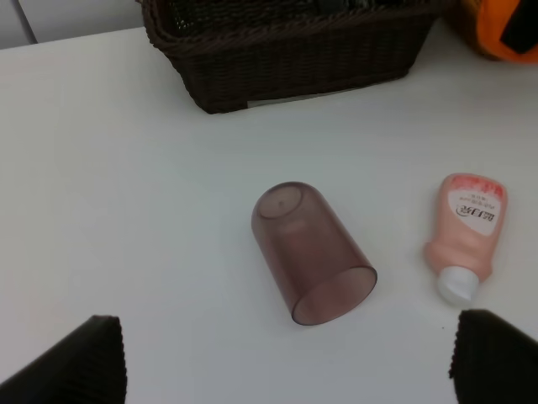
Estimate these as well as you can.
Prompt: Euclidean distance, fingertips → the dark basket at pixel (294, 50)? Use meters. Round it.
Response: approx. 0.37 m

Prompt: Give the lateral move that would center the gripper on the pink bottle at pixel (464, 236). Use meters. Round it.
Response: right by 0.13 m

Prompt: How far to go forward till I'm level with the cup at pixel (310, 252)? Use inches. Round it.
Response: approx. 8 in

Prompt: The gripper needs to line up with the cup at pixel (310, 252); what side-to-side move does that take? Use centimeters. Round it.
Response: right by 2 cm

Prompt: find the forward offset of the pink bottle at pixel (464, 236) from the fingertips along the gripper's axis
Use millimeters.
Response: approx. 221 mm

